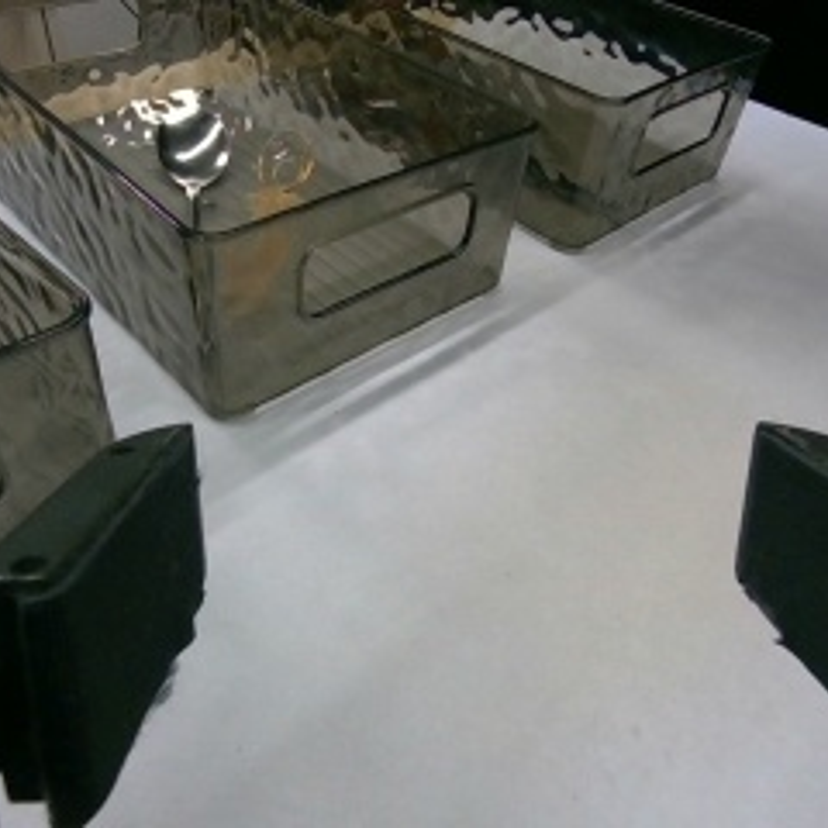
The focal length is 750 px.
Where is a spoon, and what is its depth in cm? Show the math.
Location: (191, 139)
Opposite edges: (168, 168), (229, 135)
Apparent size = √((229 - 168)² + (168 - 135)²) = 69 px
True size ≈ 3.5 cm
Distance = focal length · true size / apparent size = 750 · 3.5 / 69 = 38.0 cm
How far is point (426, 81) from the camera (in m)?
0.323
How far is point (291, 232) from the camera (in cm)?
23.1
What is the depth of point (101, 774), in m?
0.067
